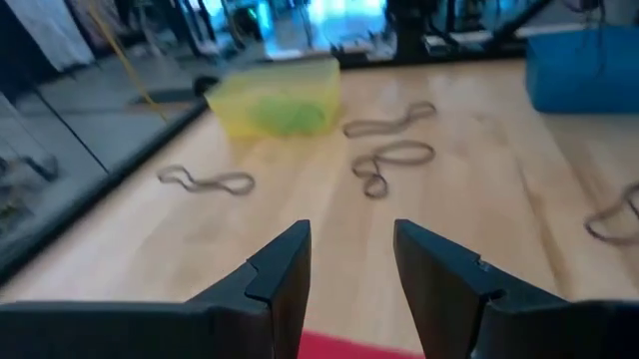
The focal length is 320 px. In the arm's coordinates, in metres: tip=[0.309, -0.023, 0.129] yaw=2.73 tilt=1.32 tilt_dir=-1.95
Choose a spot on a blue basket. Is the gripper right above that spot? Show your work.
Blue basket: pixel (582, 93)
Spot straight below the gripper: below the image
Offset right in the image ≈ 0.285 m
Offset up in the image ≈ 0.291 m
Image right, in the arm's axes = (cos(yaw), sin(yaw)) = (cos(2.73), sin(2.73)) = (-0.916, 0.400)
Image up, in the arm's axes = (-sin(yaw), cos(yaw)) = (-0.400, -0.916)
Move = offset right · image right + offset up · image up = 0.285 · (-0.916, 0.400) + 0.291 · (-0.400, -0.916) = (-0.377, -0.153) m
New position = tip + move = (0.309, -0.023) + (-0.377, -0.153) = (-0.068, -0.176) m
Distance to move = √((-0.377)² + (-0.153)²) = 0.407 m
Lined up (within 0.02 m)? 0.407 ≥ 0.02, so no
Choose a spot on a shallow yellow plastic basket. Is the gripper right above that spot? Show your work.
Shallow yellow plastic basket: pixel (276, 100)
Spot straight below the gripper: below the image
Offset right in the image ≈ -0.085 m
Offset up in the image ≈ 0.353 m
Image right, in the arm's axes = (cos(yaw), sin(yaw)) = (cos(2.73), sin(2.73)) = (-0.916, 0.400)
Image up, in the arm's axes = (-sin(yaw), cos(yaw)) = (-0.400, -0.916)
Move = offset right · image right + offset up · image up = -0.085 · (-0.916, 0.400) + 0.353 · (-0.400, -0.916) = (-0.063, -0.357) m
New position = tip + move = (0.309, -0.023) + (-0.063, -0.357) = (0.246, -0.380) m
Distance to move = √((-0.063)² + (-0.357)²) = 0.363 m
Lined up (within 0.02 m)? 0.363 ≥ 0.02, so no
